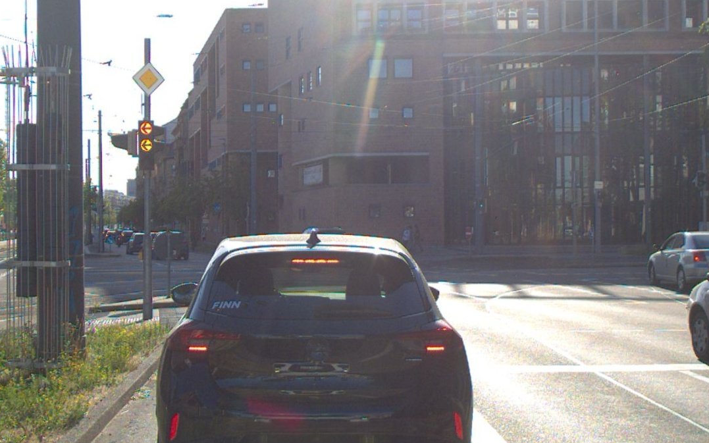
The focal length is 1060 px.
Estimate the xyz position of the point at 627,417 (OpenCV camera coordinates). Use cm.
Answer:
(221, 151, 867)

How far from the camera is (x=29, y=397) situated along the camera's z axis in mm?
8454

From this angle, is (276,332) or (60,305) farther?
(60,305)

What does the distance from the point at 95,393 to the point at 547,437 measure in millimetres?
3852

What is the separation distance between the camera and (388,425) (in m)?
5.32

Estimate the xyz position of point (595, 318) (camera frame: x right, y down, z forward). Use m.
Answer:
(4.10, 1.58, 18.20)

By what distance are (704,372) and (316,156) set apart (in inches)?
2698

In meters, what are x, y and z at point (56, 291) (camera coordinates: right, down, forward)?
(-2.95, 0.66, 10.43)

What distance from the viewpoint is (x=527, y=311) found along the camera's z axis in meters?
20.0

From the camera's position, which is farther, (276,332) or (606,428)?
(606,428)

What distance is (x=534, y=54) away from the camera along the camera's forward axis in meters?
75.0

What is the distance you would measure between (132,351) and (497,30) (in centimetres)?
6627

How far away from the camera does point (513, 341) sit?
46.9 ft

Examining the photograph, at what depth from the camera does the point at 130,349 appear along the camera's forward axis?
10.9 meters

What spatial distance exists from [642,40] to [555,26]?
6095mm

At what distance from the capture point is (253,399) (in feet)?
17.5

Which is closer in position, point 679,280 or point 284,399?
point 284,399

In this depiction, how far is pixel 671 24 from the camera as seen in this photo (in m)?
76.2

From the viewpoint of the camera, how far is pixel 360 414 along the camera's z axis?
527cm

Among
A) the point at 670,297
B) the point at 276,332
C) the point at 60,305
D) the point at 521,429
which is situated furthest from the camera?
the point at 670,297

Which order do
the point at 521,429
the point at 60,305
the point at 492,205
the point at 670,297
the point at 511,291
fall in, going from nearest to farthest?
the point at 521,429, the point at 60,305, the point at 670,297, the point at 511,291, the point at 492,205

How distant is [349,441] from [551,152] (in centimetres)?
6864

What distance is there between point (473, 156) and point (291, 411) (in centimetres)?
6994
